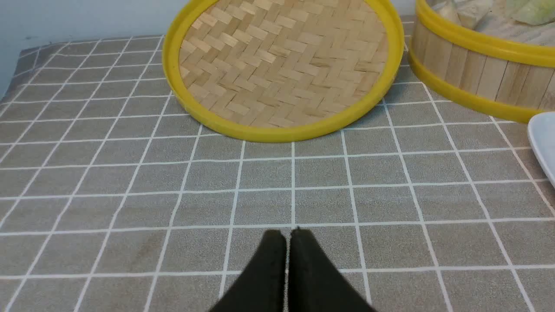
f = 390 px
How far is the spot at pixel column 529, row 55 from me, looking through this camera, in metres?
approx. 0.33 m
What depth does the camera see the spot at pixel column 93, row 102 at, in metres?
approx. 0.44 m
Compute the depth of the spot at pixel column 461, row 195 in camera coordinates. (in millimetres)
approx. 310 mm
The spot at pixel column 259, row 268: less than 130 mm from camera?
yes
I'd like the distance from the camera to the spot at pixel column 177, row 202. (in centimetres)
approx. 32 cm
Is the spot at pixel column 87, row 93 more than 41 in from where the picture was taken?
no
